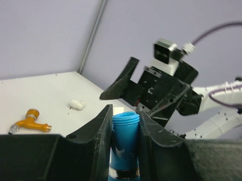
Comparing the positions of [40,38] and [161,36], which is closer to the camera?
[40,38]

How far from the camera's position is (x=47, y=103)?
0.623 m

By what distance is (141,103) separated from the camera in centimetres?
33.7

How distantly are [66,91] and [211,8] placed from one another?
80.5 cm

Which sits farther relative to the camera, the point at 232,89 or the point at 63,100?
the point at 63,100

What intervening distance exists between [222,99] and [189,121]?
0.453 metres

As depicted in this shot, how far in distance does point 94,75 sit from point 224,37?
30.46 inches

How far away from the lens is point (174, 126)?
2.860ft

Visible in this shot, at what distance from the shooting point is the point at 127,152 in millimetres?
106

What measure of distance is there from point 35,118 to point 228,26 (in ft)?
2.895

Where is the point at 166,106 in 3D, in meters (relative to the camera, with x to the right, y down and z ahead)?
(0.076, 0.028, 0.259)

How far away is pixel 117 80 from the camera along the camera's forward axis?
309 mm

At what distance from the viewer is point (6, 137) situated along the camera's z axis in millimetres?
35

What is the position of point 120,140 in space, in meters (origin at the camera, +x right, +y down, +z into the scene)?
(-0.002, 0.036, 0.106)

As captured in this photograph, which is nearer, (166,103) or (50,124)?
(166,103)

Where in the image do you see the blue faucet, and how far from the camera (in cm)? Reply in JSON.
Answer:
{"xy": [125, 139], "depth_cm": 10.6}

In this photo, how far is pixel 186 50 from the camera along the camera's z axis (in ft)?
1.005

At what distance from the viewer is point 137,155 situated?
0.109 meters
